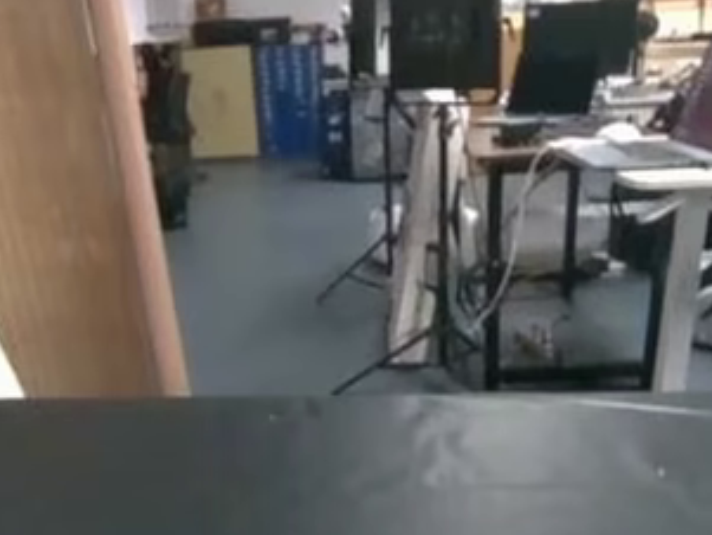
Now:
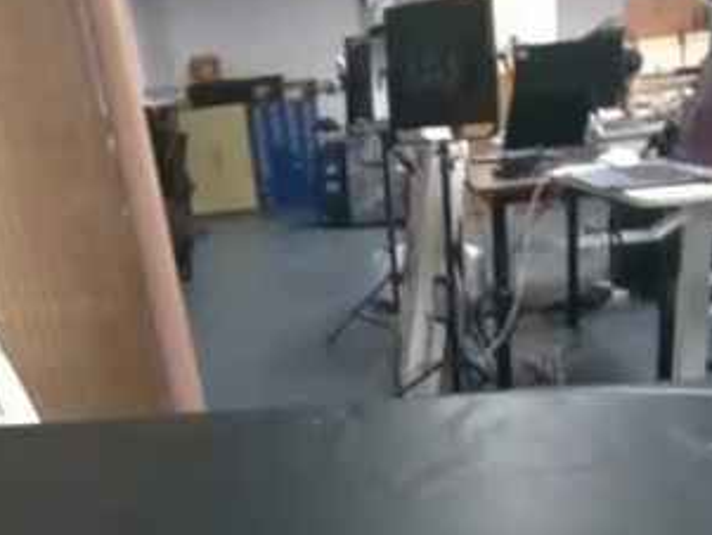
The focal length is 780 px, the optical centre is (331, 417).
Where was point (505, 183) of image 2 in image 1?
[503, 151]
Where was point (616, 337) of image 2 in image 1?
[607, 311]
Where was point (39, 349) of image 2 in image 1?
[20, 299]
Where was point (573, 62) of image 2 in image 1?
[583, 27]
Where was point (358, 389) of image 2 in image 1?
[346, 351]
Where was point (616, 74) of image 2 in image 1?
[629, 38]
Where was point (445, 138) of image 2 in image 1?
[446, 100]
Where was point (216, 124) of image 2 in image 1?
[220, 66]
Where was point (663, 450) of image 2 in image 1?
[611, 472]
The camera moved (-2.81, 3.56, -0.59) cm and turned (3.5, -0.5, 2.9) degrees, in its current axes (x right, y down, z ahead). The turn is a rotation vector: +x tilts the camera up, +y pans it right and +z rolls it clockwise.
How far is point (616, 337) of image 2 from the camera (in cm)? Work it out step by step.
In image 1: (607, 311)
Lens distortion: small
Without the rotation = (607, 311) rotated by (-3.5, 0.5, -2.9) degrees = (608, 345)
Disparity in x = 608 − 616 = -8 px, too small to triangulate
Estimated depth ≈ 318.4 cm
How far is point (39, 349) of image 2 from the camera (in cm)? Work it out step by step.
In image 1: (20, 299)
Lens distortion: small
Without the rotation = (20, 299) rotated by (-3.5, 0.5, -2.9) degrees = (26, 363)
Disparity in y = 363 − 349 = 14 px
Pixels from centre = 363 − 417 = -54 px
Depth = (focal length × move down − pixels from centre × move ahead) / disparity = (780 × 3.56 − (-54) × (-0.59)) / 14 = (2776.8 − 31.86) / 14 = 2744.94 / 14 = 196.1 cm
